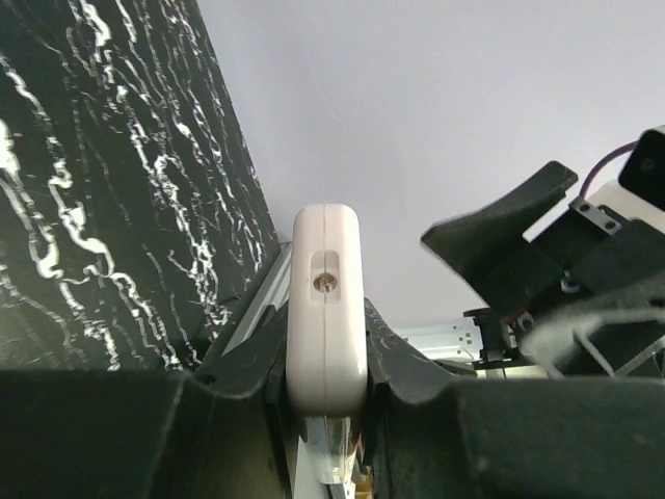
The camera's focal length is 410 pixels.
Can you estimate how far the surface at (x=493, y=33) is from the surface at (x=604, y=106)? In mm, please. approximately 216 millimetres
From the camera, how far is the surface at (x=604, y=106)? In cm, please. approximately 64.4 centimetres
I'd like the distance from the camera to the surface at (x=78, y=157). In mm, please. approximately 333 millimetres
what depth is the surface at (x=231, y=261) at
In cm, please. approximately 56.0 centimetres
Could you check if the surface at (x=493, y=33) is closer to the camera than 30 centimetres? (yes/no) no
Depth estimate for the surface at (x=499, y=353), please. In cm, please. approximately 57.9 centimetres
